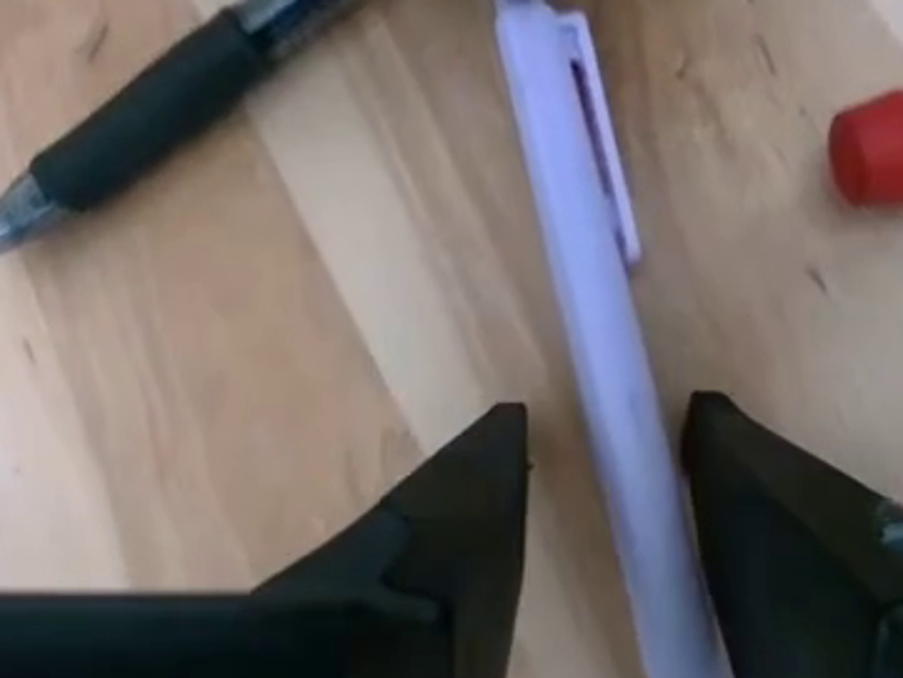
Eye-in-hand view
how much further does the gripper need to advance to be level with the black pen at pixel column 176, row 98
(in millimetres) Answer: 16 mm.
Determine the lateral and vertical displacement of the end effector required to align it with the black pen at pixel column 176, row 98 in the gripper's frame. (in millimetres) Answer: 59 mm left, 41 mm up.
